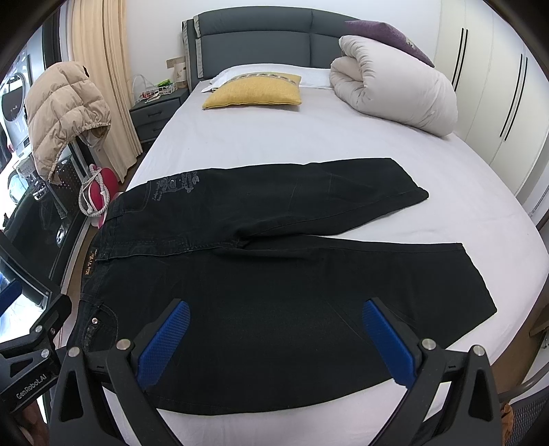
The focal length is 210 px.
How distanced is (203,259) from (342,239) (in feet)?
0.67

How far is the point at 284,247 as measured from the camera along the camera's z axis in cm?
29.6

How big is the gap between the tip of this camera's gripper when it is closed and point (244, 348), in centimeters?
12.5

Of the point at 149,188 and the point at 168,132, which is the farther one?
the point at 168,132

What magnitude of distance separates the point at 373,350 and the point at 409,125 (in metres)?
0.96

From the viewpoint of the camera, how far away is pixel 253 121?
1.973 feet

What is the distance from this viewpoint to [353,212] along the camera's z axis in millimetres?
351

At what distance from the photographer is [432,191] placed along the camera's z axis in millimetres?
432

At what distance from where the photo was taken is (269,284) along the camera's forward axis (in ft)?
0.86

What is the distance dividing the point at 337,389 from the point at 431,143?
923mm

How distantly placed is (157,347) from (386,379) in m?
0.25

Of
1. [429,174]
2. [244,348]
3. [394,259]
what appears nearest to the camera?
[244,348]

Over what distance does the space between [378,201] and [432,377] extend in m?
0.38

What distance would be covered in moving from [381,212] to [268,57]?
155.7 cm

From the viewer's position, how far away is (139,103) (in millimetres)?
1201

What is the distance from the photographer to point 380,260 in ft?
0.96

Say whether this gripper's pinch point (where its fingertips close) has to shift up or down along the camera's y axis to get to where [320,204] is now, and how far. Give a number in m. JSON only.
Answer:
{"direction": "up", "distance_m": 0.089}

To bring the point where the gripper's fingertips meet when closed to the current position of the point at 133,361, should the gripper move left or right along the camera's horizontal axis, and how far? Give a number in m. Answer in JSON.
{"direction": "left", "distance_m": 0.053}

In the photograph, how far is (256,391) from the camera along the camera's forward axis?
0.18m

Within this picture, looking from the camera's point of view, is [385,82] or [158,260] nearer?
[158,260]

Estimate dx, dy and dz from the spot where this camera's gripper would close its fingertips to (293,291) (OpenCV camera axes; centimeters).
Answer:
(2.1, 3.1, 13.0)

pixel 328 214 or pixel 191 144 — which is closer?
pixel 328 214

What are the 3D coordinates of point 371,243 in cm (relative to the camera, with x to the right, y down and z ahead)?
(15.0, 1.1, 31.3)

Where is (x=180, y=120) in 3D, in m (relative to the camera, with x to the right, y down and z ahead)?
(-0.347, -0.419, 0.644)

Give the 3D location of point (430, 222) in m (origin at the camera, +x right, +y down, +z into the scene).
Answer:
(0.319, -0.028, 0.359)

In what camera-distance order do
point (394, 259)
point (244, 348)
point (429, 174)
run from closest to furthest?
1. point (244, 348)
2. point (394, 259)
3. point (429, 174)

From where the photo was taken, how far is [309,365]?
202 millimetres
